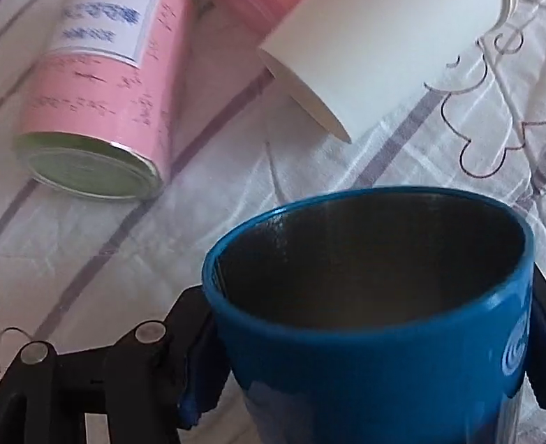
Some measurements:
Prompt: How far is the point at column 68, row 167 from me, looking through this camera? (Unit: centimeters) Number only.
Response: 15.6

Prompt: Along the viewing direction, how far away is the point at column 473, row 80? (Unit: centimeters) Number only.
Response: 17.3

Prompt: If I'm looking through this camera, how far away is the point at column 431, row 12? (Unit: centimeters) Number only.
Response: 13.3

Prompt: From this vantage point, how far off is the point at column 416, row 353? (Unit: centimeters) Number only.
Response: 6.3

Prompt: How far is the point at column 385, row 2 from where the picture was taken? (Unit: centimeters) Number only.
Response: 13.2

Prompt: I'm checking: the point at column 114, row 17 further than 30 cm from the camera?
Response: No

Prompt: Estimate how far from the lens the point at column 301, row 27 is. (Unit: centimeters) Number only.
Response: 13.9

